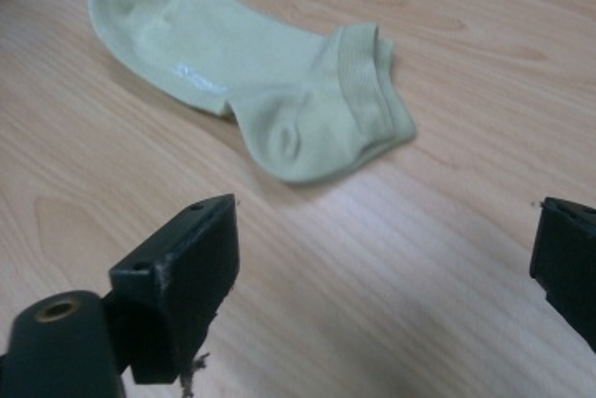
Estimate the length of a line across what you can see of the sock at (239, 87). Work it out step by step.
Physical size ≈ 15.2 cm
Opposite edges: (130, 69), (408, 115)
Size in the image = √((408 - 130)² + (115 - 69)²) = 282 px
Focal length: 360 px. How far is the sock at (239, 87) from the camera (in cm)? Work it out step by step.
Depth = focal length · physical size / size in the image = 360 · 15.2 / 282 = 19.4 cm
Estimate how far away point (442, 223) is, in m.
0.153
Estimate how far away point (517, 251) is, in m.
0.145
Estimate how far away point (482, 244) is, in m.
0.147
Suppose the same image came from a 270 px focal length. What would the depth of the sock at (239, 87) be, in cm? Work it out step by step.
Depth = focal length · physical size / size in the image = 270 · 15.2 / 282 = 14.6 cm
